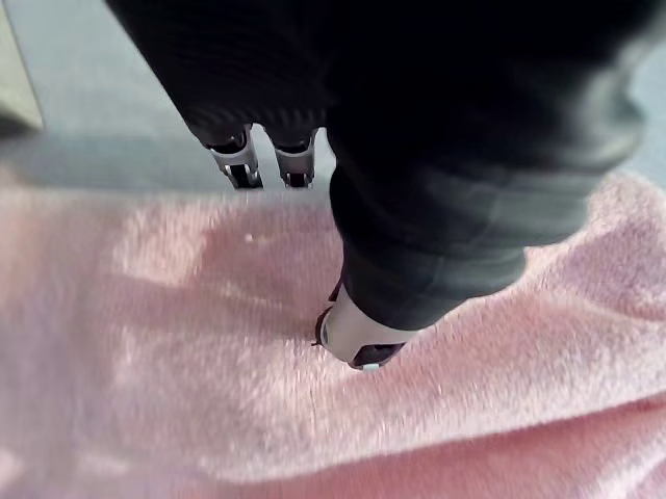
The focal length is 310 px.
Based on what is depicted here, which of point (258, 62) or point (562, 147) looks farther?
point (258, 62)

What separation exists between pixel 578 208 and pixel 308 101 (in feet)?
0.219

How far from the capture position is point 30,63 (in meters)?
0.142

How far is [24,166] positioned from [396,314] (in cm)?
17.4

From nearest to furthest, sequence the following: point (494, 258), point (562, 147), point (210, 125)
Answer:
point (562, 147) → point (494, 258) → point (210, 125)

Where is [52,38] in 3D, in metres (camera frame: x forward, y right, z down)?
(0.146, -0.140, -0.107)

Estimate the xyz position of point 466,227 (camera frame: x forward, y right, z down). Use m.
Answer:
(0.058, 0.023, -0.006)

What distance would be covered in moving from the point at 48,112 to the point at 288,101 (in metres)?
0.138

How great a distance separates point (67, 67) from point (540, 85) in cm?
20.3

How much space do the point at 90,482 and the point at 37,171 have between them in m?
0.139

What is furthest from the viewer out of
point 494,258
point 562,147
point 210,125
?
point 210,125

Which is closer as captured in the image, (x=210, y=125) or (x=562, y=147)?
(x=562, y=147)

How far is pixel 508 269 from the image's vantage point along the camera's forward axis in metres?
0.072

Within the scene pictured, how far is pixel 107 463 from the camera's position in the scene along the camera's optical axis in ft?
0.443

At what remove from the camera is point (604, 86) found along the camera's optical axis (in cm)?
4.4

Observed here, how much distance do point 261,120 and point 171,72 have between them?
25 millimetres

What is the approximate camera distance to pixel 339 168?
6.8 centimetres

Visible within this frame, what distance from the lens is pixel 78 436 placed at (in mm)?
137

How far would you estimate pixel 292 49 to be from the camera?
65 mm

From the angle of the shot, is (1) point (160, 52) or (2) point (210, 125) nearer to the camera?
(1) point (160, 52)

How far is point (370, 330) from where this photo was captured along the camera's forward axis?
8.2 centimetres

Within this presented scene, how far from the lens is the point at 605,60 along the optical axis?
0.134 feet

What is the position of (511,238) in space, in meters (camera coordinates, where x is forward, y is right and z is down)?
(0.061, 0.032, -0.004)
